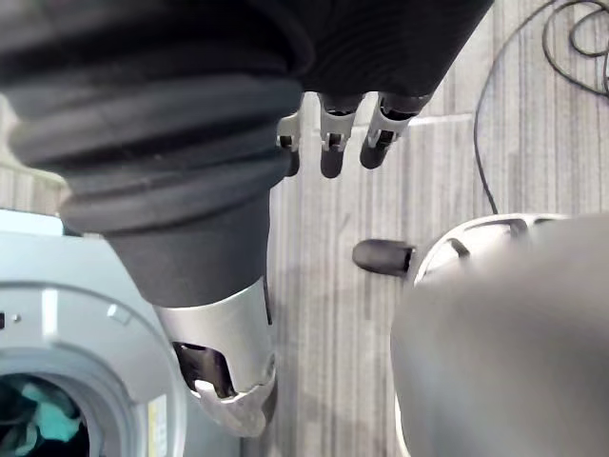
> Measure how far the spot at pixel <481, 92> and the spot at pixel <517, 414> are from each other. (Unit: mm)
588 mm.
> Which sits in front relative to the camera, the spot at pixel <145, 158> or the spot at pixel <416, 156>?
The spot at pixel <145, 158>.
> How far back from the lens is the spot at pixel <383, 440> in mm?
534 mm.
> Is the spot at pixel <517, 414> more than 50 mm from where the picture was taken? Write 1 for yes and 0 for no.
1
> what depth is the spot at pixel <477, 162> at
(Unit: mm)
511 mm.
> From the camera, how far is the spot at pixel <577, 101> in mm?
468 mm.
> How far does the spot at pixel <481, 92> lie from the point of view of this shot in mm?
515 mm.
